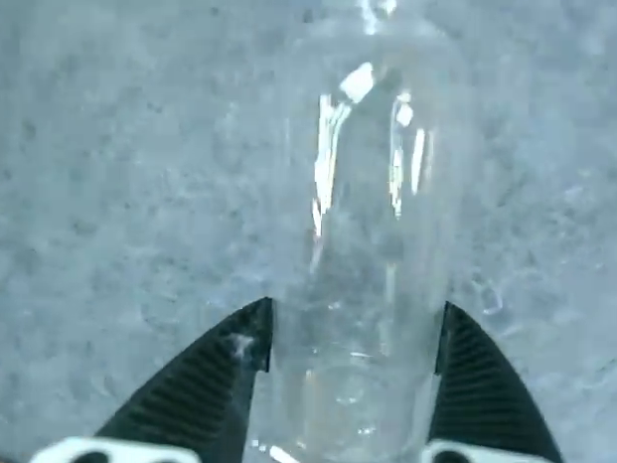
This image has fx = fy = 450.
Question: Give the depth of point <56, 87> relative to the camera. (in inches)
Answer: 4.6 inches

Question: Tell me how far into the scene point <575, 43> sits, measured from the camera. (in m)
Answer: 0.103 metres

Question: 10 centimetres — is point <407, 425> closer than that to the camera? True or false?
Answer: false

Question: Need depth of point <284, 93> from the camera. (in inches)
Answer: 4.4 inches

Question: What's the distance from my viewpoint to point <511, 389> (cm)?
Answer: 8.9 centimetres

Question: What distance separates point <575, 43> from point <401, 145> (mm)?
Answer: 45 millimetres

